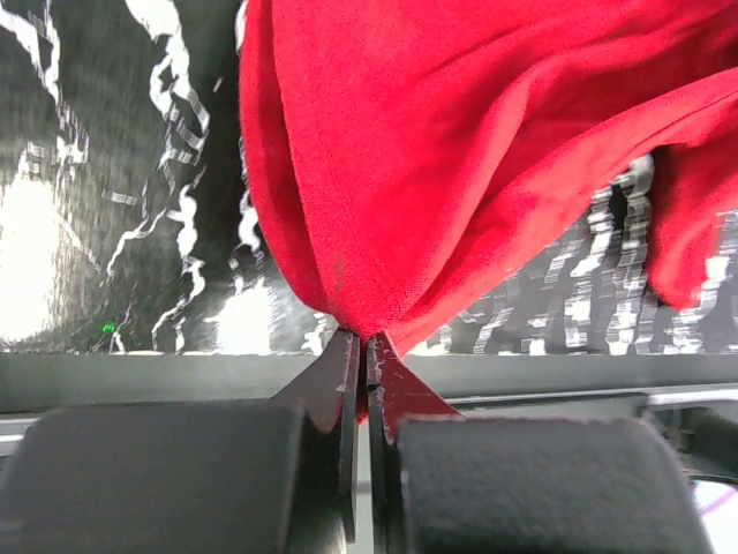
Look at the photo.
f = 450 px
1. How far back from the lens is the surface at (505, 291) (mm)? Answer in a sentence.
From the viewpoint of this photo, the surface at (505, 291) is 344 millimetres away.
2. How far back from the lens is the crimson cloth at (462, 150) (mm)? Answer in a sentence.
From the viewpoint of this photo, the crimson cloth at (462, 150) is 268 millimetres away.
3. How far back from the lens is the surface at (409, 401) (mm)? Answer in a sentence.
From the viewpoint of this photo, the surface at (409, 401) is 86 millimetres away.
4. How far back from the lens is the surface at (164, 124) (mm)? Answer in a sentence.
From the viewpoint of this photo, the surface at (164, 124) is 228 millimetres away.
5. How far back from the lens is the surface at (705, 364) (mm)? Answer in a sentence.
From the viewpoint of this photo, the surface at (705, 364) is 487 millimetres away.
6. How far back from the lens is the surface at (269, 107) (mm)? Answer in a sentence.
From the viewpoint of this photo, the surface at (269, 107) is 232 millimetres away.
